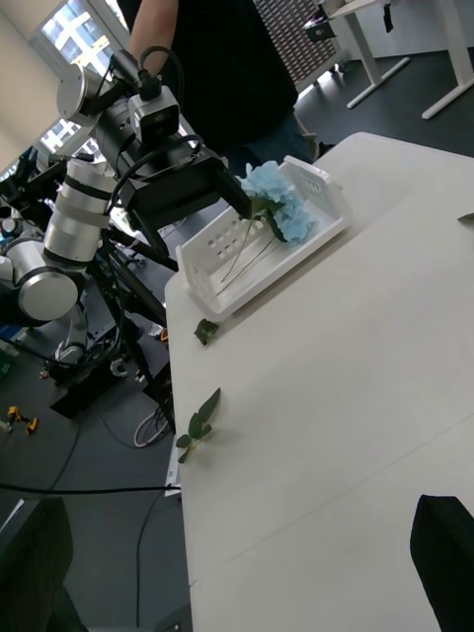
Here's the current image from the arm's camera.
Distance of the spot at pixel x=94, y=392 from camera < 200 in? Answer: Yep.
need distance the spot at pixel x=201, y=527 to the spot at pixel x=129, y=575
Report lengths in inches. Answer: Roughly 50.0 in in a straight line.
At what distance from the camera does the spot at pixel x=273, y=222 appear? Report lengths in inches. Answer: 31.5 in, roughly.
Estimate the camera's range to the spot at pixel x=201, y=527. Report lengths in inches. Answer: Roughly 21.3 in from the viewpoint.
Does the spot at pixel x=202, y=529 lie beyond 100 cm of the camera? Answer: Nope.
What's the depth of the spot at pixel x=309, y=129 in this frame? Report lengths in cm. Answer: That's 357.3 cm.
